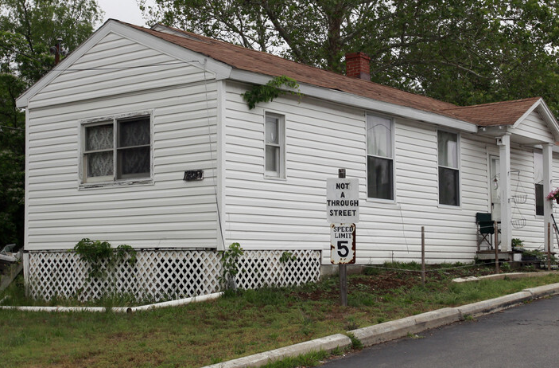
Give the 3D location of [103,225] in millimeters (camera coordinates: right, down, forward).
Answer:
(-3109, 725, 14798)

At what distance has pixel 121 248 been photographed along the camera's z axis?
14.1 metres

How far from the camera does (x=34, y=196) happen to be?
1601 centimetres

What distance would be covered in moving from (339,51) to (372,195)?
15168 millimetres

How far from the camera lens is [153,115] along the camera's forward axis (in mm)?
14309

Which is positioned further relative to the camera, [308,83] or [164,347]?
[308,83]

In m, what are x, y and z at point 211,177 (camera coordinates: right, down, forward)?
(-1.09, -0.11, 13.27)

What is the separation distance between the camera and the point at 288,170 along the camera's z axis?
14434 millimetres

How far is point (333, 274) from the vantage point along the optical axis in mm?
15211

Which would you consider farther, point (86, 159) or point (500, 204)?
point (500, 204)

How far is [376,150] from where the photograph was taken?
16462 mm

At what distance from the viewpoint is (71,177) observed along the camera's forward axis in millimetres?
15415

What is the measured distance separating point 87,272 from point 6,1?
83.9 ft

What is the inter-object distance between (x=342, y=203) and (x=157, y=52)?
16.0 feet

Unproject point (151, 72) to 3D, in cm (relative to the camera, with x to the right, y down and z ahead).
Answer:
(-221, -193, 1440)

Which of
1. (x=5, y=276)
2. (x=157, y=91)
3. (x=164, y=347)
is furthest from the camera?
(x=5, y=276)

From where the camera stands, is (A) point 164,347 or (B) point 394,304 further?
(B) point 394,304

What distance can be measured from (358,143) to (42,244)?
6299 mm

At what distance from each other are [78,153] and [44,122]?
1233mm

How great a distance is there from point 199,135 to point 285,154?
5.41 feet

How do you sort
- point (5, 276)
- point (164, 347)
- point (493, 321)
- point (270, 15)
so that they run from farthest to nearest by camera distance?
point (270, 15), point (5, 276), point (493, 321), point (164, 347)

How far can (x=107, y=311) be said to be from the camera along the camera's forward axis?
1200 cm

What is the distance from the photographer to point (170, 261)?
13623mm
